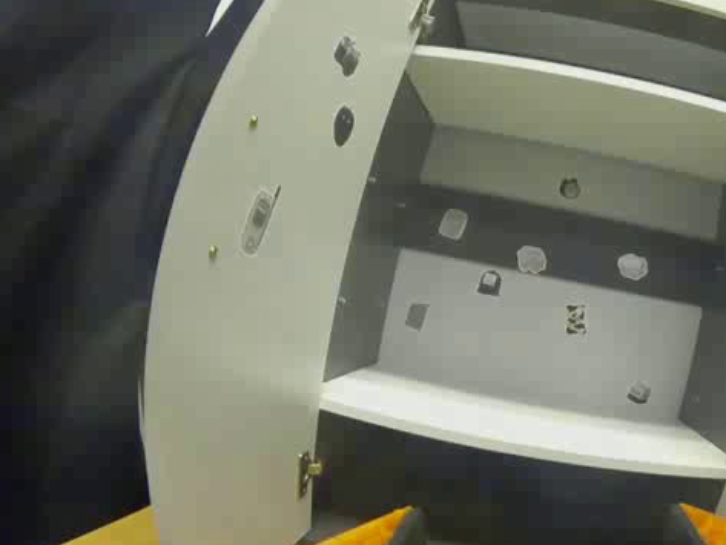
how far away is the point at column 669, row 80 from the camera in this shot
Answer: About 25.0 in.
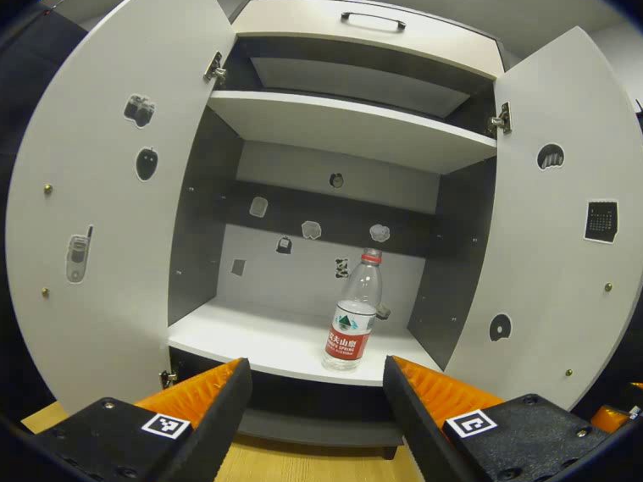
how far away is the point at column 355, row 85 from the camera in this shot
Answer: About 20.5 in.
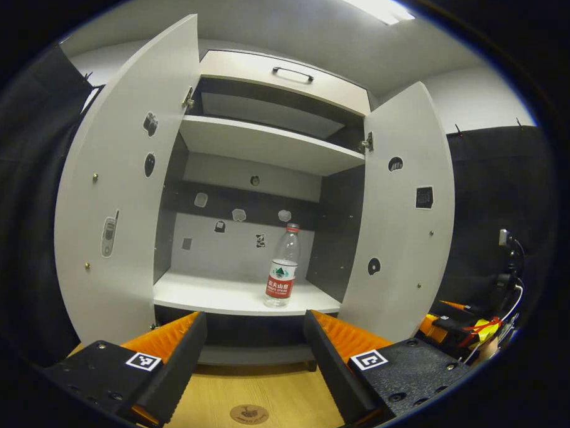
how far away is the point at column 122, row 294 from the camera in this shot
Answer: About 7.0 in.
